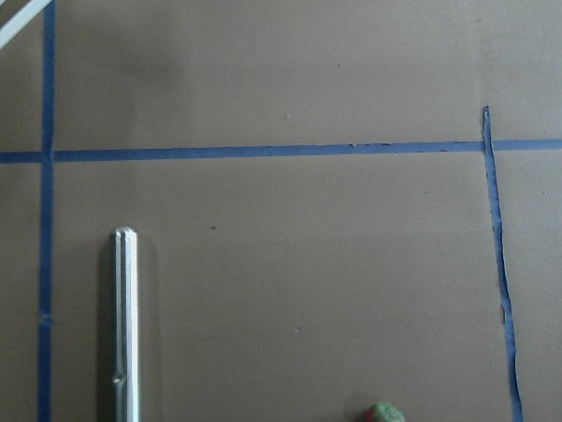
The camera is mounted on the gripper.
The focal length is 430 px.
### Depth of pixel (325, 36) from the viewer, in m? Roughly is fine.
I'd say 0.41m.

### Depth of pixel (107, 388) from the viewer, in m? Roughly is fine.
I'd say 0.35m.

### Depth of pixel (456, 321) from the viewer, in m? Roughly is fine.
I'd say 0.39m.

### Depth of pixel (212, 49) from the viewer, in m? Roughly is fine.
I'd say 0.40m.

### Depth of pixel (60, 28) from the viewer, in m? Roughly is fine.
I'd say 0.39m.

### Depth of pixel (351, 101) from the viewer, in m? Roughly is fine.
I'd say 0.41m.

